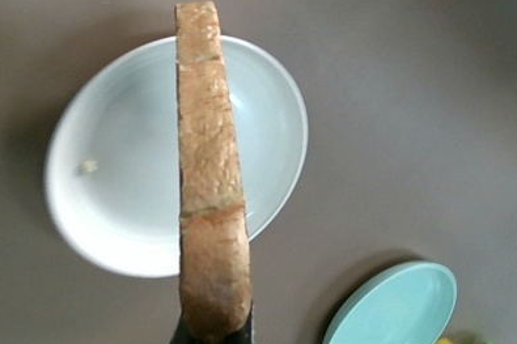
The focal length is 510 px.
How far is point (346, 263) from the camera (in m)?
0.555
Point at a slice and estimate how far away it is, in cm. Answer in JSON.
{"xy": [212, 175], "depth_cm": 14.3}
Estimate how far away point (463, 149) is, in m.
0.560
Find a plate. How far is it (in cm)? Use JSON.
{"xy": [119, 175], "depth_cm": 37.6}
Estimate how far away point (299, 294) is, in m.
0.543
